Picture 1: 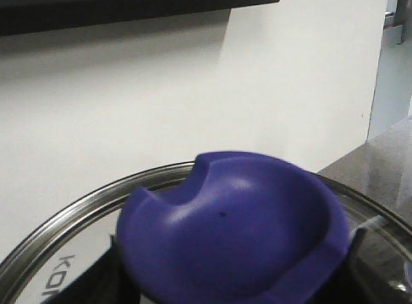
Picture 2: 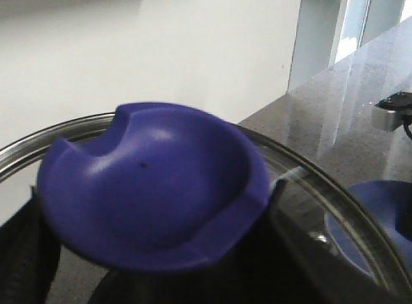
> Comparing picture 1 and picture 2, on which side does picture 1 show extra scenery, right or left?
left
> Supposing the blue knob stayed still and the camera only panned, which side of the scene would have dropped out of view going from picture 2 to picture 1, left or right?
right
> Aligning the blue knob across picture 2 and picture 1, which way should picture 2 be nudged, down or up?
down
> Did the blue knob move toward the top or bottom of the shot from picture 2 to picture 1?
bottom
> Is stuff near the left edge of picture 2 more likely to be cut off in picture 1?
no
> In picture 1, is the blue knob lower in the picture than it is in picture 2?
yes
